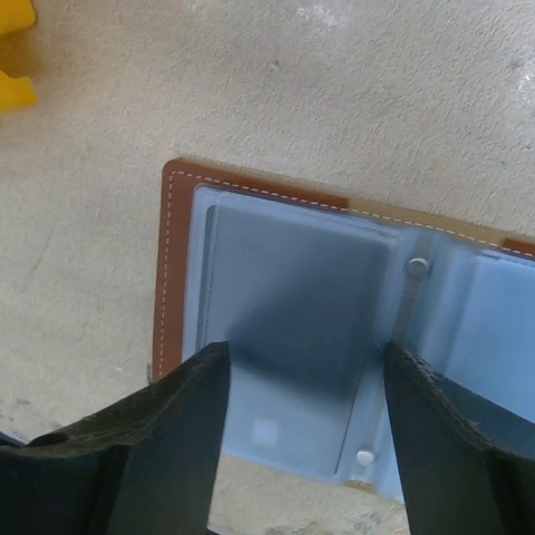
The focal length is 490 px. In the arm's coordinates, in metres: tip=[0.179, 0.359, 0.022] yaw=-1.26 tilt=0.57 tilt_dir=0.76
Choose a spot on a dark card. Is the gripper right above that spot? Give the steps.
Dark card: pixel (300, 279)
Going straight down, the gripper lands at: (311, 353)
Gap right in the picture ≈ -0.003 m
Gap up in the picture ≈ 0.024 m
Picture right, in the arm's axes = (cos(yaw), sin(yaw)) = (cos(-1.26), sin(-1.26)) = (0.306, -0.952)
Picture up, in the arm's axes = (-sin(yaw), cos(yaw)) = (0.952, 0.306)
Move = gap right × picture right + gap up × picture up = -0.003 × (0.306, -0.952) + 0.024 × (0.952, 0.306) = (0.022, 0.010) m
Target = tip + move = (0.179, 0.359) + (0.022, 0.010) = (0.201, 0.369) m
Length of the move = √(0.022² + 0.010²) = 0.024 m
Lined up (within 0.02 m)? 0.024 ≥ 0.02, so no
